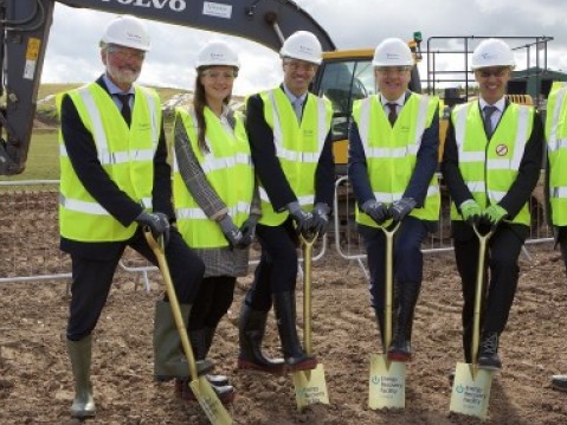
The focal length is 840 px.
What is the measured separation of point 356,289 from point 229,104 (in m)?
3.66

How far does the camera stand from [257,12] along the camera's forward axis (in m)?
9.97

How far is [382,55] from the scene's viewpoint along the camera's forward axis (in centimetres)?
500

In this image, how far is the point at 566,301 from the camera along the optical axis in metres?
7.60

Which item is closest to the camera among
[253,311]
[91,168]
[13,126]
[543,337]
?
[91,168]

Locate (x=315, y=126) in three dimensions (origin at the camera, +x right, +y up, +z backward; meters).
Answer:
(0.19, 0.52, -5.01)

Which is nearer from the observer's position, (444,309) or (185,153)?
(185,153)

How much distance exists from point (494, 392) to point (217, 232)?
1.98m

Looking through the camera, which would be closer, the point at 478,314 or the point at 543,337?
the point at 478,314

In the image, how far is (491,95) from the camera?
501 cm

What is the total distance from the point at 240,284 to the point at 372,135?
3.66 m

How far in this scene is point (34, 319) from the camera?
7132mm

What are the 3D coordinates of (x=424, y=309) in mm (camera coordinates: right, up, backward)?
(1235, -851, -7338)

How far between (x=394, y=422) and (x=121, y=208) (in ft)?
6.15

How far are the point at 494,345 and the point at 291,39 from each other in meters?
2.15

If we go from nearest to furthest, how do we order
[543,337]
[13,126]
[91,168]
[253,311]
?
[91,168] → [253,311] → [543,337] → [13,126]

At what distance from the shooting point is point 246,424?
4655 mm

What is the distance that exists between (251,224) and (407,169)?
3.32 feet

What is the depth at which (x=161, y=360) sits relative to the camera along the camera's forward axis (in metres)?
4.76

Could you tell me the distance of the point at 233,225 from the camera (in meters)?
4.70

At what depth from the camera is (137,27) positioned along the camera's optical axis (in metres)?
4.47

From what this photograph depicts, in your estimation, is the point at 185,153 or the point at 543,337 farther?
the point at 543,337

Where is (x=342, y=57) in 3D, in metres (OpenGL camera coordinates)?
(0.70, 1.84, -9.92)
